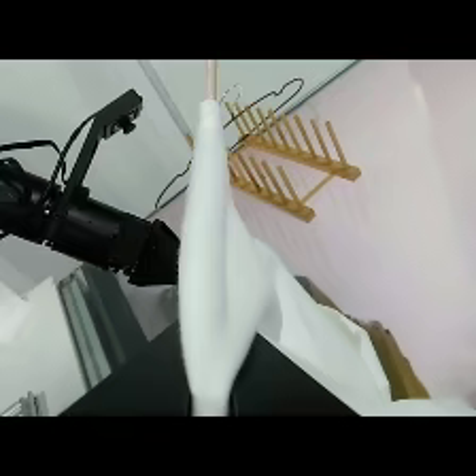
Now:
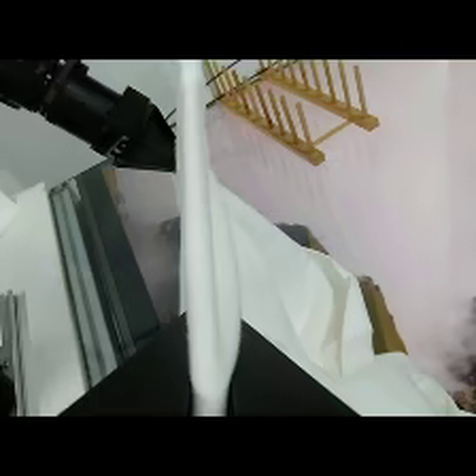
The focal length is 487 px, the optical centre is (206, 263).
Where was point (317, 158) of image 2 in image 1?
[308, 215]
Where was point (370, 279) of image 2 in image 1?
[379, 324]
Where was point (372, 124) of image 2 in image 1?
[355, 174]
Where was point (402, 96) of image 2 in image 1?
[378, 144]
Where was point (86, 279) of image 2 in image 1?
[102, 367]
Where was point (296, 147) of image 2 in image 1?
[286, 207]
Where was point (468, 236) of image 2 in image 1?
[466, 270]
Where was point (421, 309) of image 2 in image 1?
[434, 350]
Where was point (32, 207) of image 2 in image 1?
[43, 302]
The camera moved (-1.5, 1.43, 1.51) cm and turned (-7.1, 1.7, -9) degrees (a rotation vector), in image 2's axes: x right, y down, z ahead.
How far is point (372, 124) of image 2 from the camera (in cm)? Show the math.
Match in image 1: (355, 174)
Lens distortion: small
Without the rotation = (355, 174) rotated by (7.1, -1.7, 9) degrees = (360, 135)
Parallax in x = 360 - 372 = -12 px
Pixels from centre = 360 - 206 = 154 px
Depth = (focal length * move right - pixels from centre * move ahead) / parallax = (487 * (-1.5) - 154 * 1.51) / (-12) = (-730.5 - 232.54) / (-12) = -963.04 / (-12) = 80.3 cm
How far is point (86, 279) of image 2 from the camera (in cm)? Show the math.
Match in image 1: (102, 367)
Lens distortion: small
Without the rotation = (102, 367) rotated by (7.1, -1.7, 9) degrees = (78, 288)
Parallax in y = 288 - 279 = 9 px, too small to triangulate
Depth by eye: about 77.7 cm
